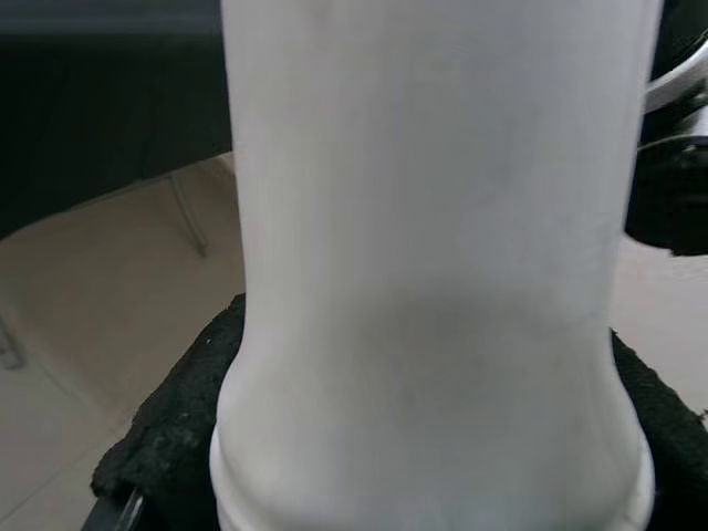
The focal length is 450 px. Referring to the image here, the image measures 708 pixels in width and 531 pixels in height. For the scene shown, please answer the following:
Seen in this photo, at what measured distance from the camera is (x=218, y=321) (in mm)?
79

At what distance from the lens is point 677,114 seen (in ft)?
0.629

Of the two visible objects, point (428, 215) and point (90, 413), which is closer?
point (428, 215)

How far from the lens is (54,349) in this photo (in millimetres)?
810

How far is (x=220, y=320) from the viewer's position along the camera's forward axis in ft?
0.261

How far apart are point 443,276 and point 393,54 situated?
27 mm

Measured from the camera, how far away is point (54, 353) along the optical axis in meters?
0.807

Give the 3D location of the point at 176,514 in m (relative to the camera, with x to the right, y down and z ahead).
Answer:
(-0.023, 0.032, 0.057)

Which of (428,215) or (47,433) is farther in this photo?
(47,433)

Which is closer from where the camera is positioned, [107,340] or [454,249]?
[454,249]

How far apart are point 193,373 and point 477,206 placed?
47 mm

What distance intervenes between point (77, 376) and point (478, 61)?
3.098ft

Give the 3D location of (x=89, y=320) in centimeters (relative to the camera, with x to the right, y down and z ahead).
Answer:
(-51.5, 10.4, 85.9)

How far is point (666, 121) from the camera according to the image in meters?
0.195

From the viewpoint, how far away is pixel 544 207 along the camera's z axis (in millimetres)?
57

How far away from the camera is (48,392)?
2.559 feet

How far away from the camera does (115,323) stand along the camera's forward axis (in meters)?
0.880

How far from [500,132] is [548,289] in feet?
0.073

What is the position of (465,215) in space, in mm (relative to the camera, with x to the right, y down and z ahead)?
(13, -6, 56)

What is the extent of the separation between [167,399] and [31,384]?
910mm
